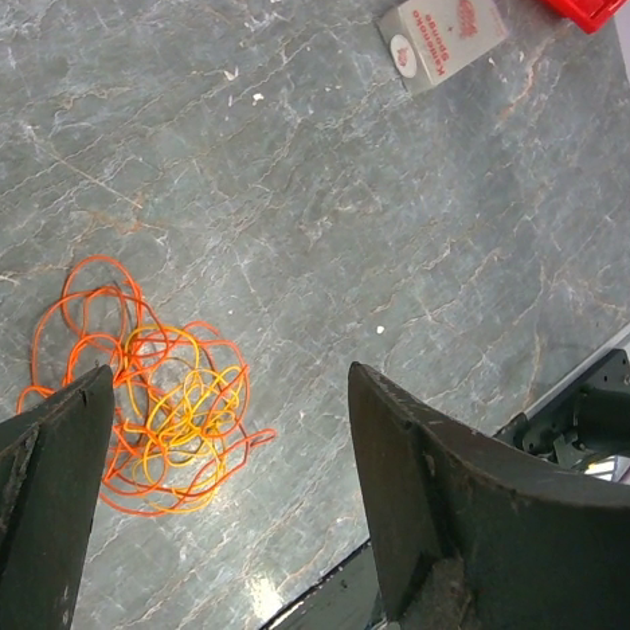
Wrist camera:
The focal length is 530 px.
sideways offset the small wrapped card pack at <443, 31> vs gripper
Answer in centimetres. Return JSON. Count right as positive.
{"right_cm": 17.4}
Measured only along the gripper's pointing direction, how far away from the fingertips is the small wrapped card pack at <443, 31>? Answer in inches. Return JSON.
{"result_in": 14.4}
